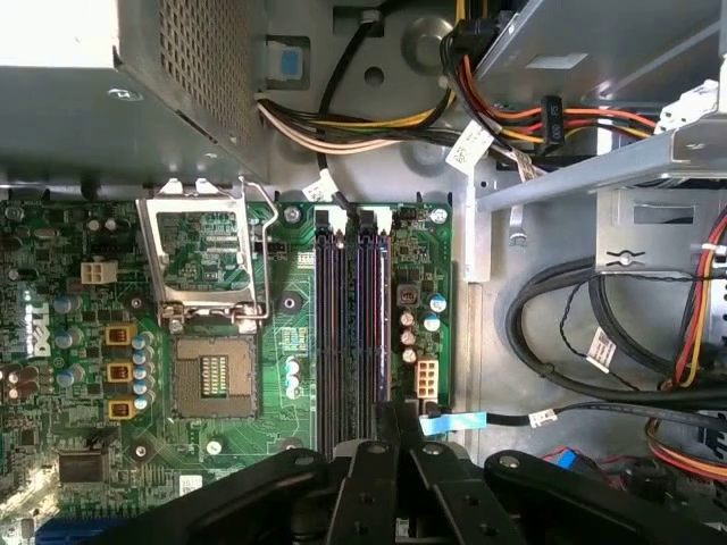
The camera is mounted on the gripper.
Edge to edge, the square processor socket spans 3.9 cm.
Between the grey power box and the small white plug, the one that comes first in depth is the grey power box.
The z-distance from the camera to the ram is 21.3 cm.
